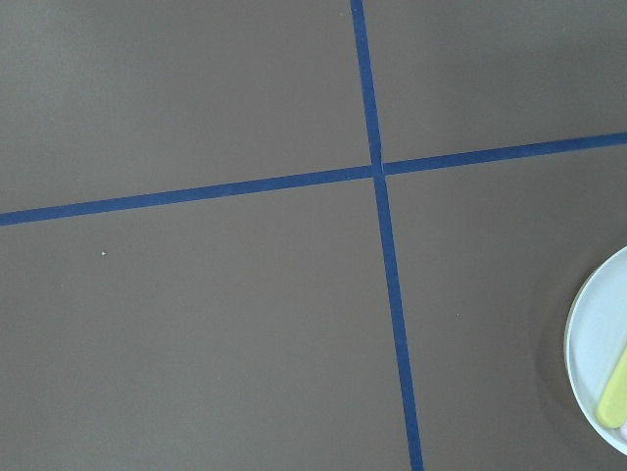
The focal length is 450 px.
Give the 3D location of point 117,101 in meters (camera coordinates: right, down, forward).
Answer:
(-0.162, -0.112, 0.375)

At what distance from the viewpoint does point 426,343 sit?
1.228 ft

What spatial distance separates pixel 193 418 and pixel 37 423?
0.431ft

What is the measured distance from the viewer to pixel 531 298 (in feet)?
1.224

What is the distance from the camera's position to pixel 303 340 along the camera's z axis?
1.231 ft

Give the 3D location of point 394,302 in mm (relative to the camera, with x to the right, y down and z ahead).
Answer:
(66, 54, 374)

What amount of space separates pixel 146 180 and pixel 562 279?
1.155 feet

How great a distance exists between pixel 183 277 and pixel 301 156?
0.456 feet

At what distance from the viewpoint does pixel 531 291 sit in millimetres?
373

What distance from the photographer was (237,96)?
14.72 inches

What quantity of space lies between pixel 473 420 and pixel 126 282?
1.011 ft

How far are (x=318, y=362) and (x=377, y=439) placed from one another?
0.261ft

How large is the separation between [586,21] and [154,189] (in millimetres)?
380

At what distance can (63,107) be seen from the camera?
1.233ft

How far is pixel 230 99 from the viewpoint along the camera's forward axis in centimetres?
37.4

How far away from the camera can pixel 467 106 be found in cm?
37.2

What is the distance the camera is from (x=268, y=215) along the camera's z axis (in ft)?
1.229

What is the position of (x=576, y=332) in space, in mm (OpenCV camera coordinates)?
(212, 76, 367)
